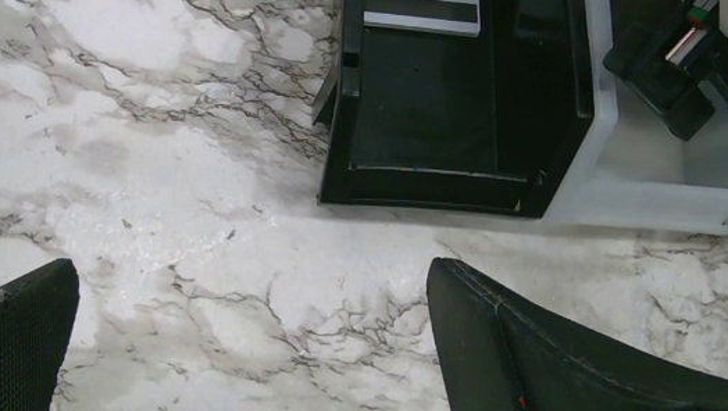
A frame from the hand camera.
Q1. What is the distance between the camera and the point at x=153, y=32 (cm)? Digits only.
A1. 32.8

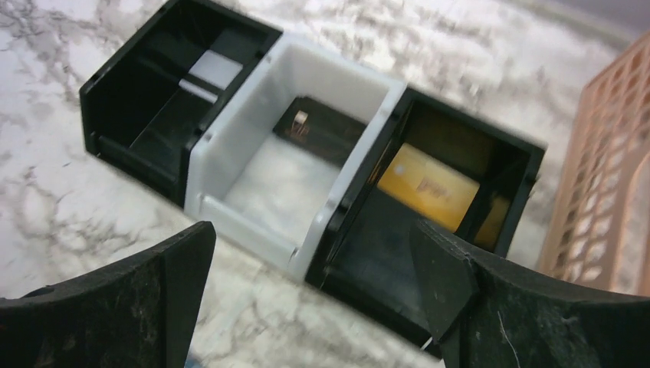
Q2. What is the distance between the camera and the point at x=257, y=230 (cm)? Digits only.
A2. 27.1

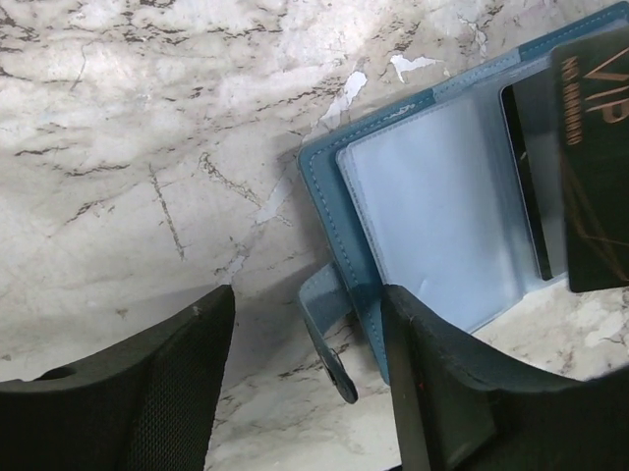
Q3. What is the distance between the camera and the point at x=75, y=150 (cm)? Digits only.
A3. 12.9

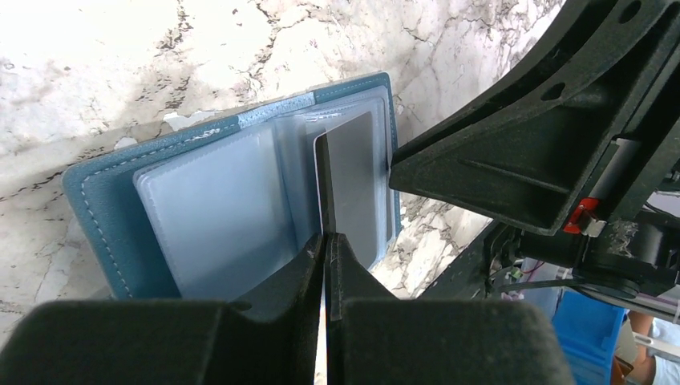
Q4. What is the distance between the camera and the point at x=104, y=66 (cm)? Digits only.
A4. 10.2

